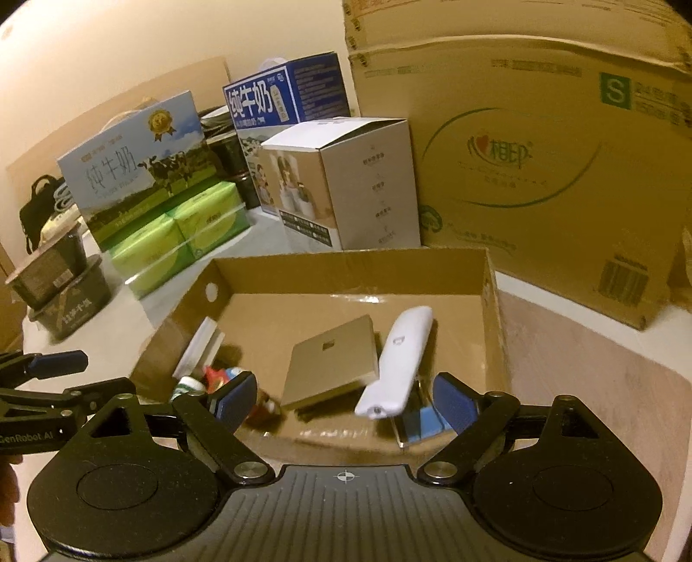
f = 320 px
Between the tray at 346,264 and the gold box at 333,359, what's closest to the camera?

gold box

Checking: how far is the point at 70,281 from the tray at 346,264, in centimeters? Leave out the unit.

53.1

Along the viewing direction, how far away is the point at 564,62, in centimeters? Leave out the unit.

16.7

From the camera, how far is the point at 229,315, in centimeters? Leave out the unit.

40.3

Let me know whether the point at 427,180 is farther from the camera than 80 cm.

no

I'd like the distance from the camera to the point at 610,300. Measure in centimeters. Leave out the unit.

26.4

